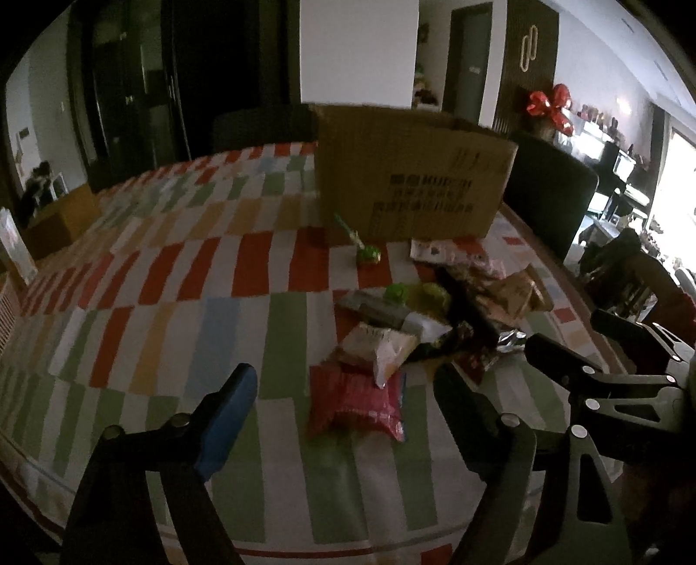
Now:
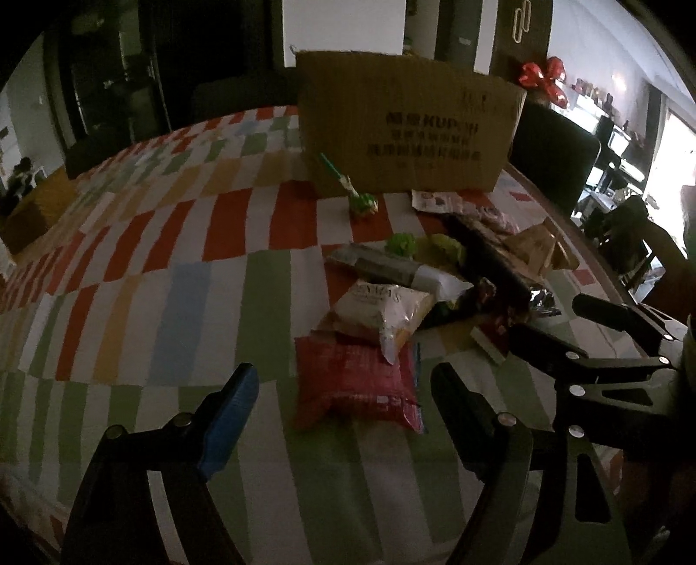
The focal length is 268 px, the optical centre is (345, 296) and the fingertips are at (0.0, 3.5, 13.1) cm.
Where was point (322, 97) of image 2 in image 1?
[336, 163]
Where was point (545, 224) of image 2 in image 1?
[527, 270]
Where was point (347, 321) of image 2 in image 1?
[350, 355]
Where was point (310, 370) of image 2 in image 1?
[320, 391]
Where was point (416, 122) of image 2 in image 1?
[416, 182]
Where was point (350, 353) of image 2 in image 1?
[350, 379]
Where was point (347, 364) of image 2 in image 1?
[347, 388]
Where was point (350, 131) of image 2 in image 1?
[359, 191]
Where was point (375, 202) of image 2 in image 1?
[378, 254]
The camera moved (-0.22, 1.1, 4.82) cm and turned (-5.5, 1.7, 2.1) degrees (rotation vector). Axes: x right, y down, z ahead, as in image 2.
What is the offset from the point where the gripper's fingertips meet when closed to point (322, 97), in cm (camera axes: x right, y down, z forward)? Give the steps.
Same point in image 1: (336, 163)
Lens distortion: too large to triangulate
Depth ≈ 17.3 cm
Right of the camera ≈ -1.8 cm
Down from the camera ≈ -16.1 cm
From the fingertips = (right, down, depth) - fingertips = (-1.8, -16.1, 17.3) - (0.0, 3.5, 13.1) = (-1.8, -19.6, 4.2) cm
If I closed now, would that point be between the fingertips? no
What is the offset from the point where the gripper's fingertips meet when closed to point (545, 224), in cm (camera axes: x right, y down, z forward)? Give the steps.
Same point in image 1: (527, 270)
Lens distortion: too large to triangulate
Depth ≈ 20.8 cm
Right of the camera ≈ 20.2 cm
Down from the camera ≈ -7.3 cm
From the fingertips = (right, down, depth) - fingertips = (20.2, -7.3, 20.8) - (0.0, 3.5, 13.1) = (20.2, -10.8, 7.7) cm
If I closed now, would that point be between the fingertips? no
